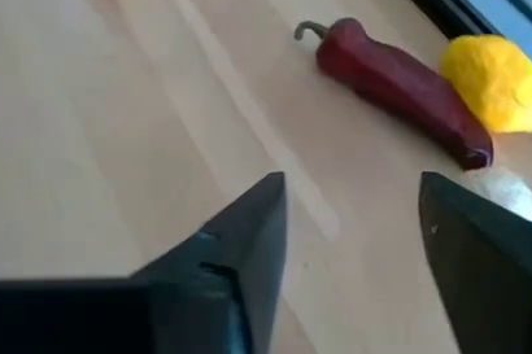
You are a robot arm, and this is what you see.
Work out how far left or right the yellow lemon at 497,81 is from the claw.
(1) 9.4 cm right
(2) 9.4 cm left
1
